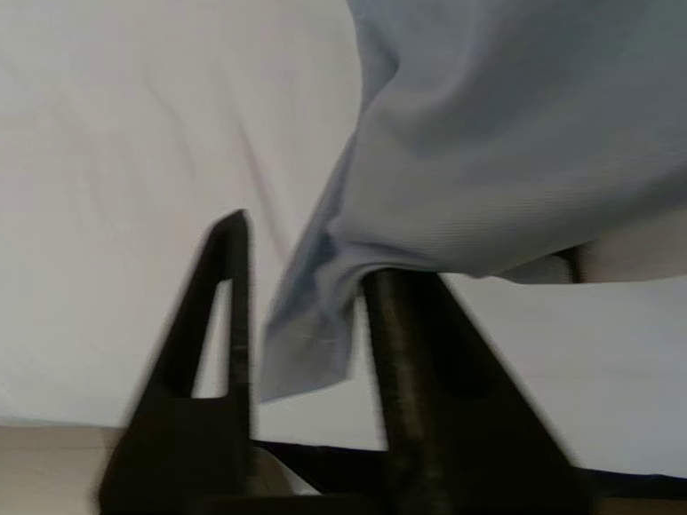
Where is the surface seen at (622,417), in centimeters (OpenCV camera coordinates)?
(10.0, 5.8, 22.4)

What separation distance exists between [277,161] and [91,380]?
177 mm

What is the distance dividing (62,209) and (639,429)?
279 mm

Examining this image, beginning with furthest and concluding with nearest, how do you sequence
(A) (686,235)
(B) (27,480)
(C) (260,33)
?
1. (B) (27,480)
2. (C) (260,33)
3. (A) (686,235)

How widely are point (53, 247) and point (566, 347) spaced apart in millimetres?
254

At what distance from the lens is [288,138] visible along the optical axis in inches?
9.40

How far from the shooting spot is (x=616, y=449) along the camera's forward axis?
231 mm

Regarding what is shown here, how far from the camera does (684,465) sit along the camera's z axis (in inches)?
8.84

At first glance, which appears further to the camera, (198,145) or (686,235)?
(198,145)

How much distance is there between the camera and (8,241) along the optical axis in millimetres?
309

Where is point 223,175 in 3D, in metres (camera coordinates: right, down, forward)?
(-0.054, -0.037, 0.253)

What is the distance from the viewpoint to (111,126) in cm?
27.0

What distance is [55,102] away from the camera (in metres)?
0.280

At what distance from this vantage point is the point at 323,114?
0.760 ft

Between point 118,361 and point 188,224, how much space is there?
9.7 centimetres

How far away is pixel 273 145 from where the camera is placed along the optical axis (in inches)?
9.52

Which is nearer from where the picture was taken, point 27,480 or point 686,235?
point 686,235

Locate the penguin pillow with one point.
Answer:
[536,88]
